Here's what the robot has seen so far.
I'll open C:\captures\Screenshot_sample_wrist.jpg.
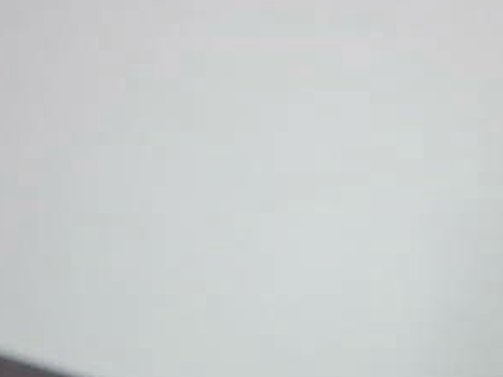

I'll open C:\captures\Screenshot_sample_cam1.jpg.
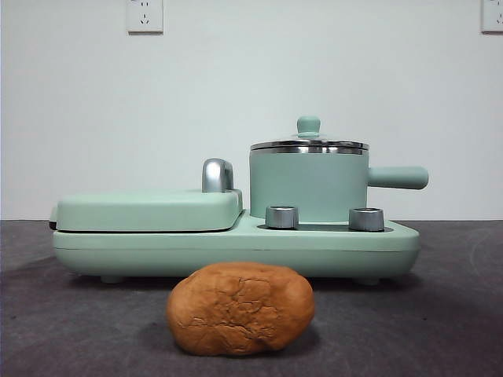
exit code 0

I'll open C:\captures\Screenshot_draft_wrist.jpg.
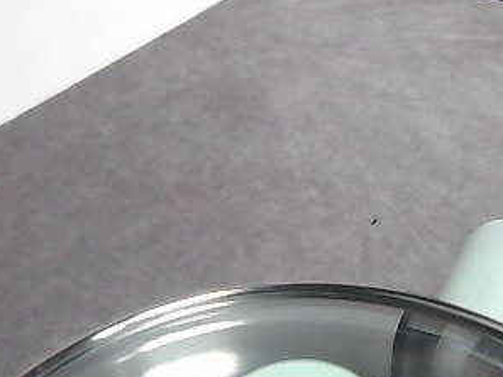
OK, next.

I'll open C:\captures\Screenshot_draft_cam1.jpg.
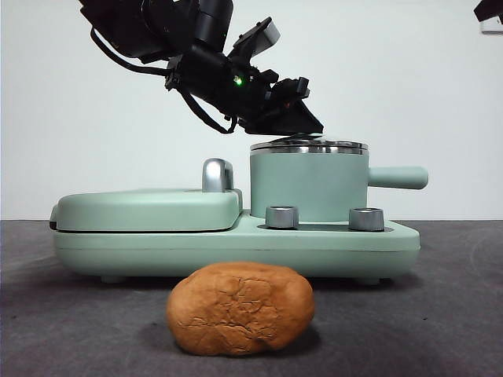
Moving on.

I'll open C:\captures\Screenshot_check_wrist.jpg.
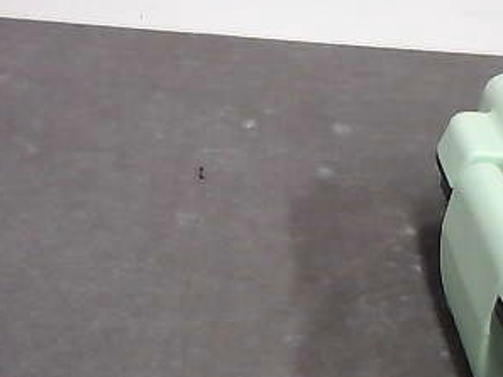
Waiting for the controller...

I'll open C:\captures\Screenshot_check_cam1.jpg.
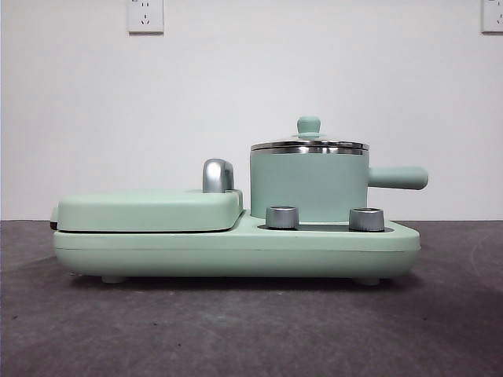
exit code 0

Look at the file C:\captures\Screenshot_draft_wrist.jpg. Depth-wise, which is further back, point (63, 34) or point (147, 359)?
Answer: point (63, 34)
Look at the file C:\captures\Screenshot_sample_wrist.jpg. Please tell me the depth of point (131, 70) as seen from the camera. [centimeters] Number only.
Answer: 71.9
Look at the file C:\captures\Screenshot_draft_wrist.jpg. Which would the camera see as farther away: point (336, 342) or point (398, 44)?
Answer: point (398, 44)
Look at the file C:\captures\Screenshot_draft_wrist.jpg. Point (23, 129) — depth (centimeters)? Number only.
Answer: 56.9
